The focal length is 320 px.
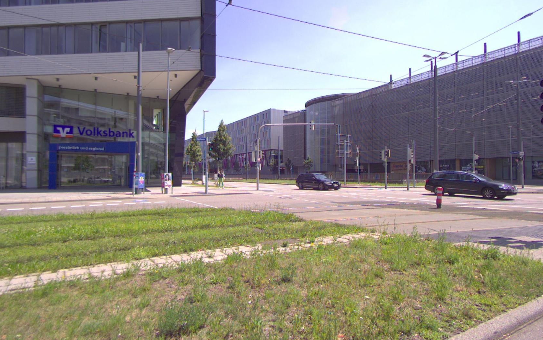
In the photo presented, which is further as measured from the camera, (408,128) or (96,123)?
(408,128)

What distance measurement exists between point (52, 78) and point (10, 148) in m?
7.46

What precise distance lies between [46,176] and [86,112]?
6686mm

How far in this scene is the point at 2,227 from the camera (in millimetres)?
6722

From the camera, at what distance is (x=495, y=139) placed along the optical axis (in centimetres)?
5960

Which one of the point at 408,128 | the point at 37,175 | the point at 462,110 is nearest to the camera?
the point at 37,175

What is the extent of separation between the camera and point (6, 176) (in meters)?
26.5

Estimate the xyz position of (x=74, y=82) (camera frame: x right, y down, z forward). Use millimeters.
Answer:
(-16307, -6920, 25635)

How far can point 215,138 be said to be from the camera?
33.5 m

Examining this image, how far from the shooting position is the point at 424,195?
1870cm

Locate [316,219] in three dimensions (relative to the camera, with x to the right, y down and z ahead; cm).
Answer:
(124, 130, 887)

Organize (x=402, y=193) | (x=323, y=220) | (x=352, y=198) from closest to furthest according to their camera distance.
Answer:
(x=323, y=220), (x=352, y=198), (x=402, y=193)

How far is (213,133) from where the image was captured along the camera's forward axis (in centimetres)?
3348

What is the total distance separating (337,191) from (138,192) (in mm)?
12583

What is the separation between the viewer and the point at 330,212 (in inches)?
433

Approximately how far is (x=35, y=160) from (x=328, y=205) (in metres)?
23.9

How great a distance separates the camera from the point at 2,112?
2505 cm

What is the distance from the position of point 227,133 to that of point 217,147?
6.43ft

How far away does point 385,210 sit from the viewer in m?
11.6

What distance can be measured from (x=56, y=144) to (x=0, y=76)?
6.51 metres

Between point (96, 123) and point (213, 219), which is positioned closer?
point (213, 219)

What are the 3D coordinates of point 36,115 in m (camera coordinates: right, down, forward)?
(-18.67, -4.14, 24.60)
